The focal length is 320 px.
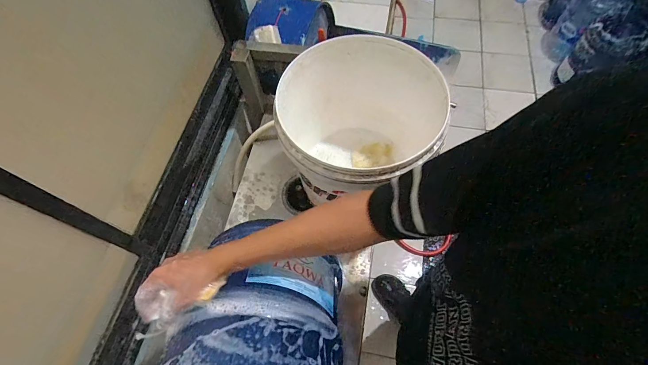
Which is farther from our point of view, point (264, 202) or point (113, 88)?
point (113, 88)

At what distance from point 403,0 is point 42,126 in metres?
2.15

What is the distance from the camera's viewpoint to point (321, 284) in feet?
1.66

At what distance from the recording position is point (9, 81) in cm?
81.4

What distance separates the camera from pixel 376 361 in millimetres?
1272

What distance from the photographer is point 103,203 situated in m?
0.99

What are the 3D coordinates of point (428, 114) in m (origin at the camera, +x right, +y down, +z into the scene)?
(0.239, -0.155, 0.730)

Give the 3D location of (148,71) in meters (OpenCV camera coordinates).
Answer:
(-0.539, -0.339, 0.980)

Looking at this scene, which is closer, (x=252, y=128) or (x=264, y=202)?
(x=264, y=202)

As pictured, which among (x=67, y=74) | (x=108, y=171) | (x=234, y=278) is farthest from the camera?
(x=108, y=171)

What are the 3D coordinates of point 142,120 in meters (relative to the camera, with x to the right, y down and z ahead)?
(-0.588, -0.200, 1.034)

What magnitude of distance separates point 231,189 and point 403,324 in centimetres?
88.6

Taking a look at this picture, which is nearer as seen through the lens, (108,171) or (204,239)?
(204,239)

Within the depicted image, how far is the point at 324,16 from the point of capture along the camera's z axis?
0.99 meters

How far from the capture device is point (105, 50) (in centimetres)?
89.0

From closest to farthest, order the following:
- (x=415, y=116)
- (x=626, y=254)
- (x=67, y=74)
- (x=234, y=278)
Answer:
(x=626, y=254)
(x=234, y=278)
(x=415, y=116)
(x=67, y=74)

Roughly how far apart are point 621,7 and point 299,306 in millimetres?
2130

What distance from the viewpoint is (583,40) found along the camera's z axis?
5.146 feet

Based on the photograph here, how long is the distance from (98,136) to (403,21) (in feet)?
6.66

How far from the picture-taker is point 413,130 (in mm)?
785

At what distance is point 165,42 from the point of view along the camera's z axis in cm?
94.1

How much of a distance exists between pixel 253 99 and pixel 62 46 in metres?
0.50

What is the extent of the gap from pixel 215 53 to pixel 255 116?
232 mm
